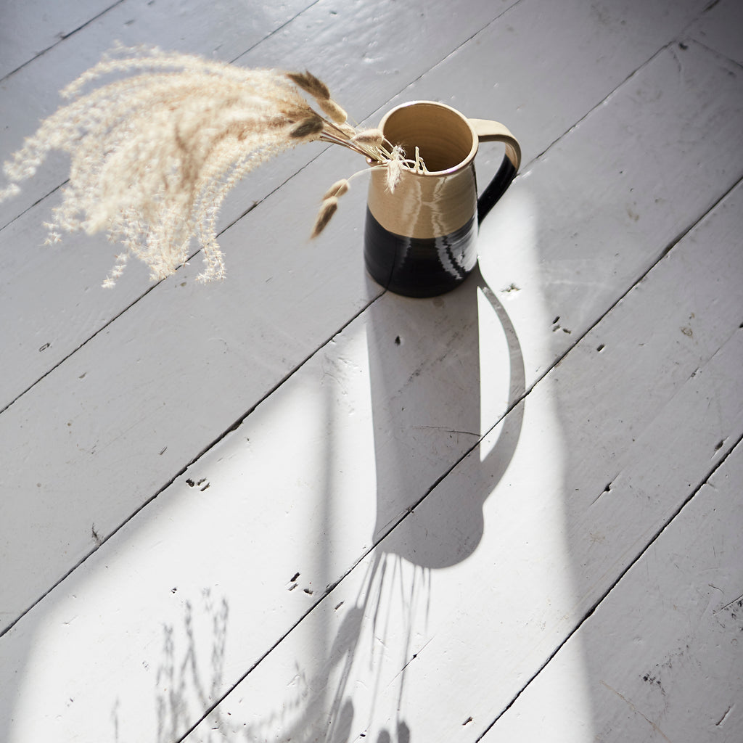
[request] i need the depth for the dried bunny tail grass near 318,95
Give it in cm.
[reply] 100.5 centimeters
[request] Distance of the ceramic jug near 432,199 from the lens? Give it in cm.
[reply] 105.5 centimeters
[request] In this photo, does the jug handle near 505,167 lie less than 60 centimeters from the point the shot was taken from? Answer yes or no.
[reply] No
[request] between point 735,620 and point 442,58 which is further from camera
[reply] Point 442,58
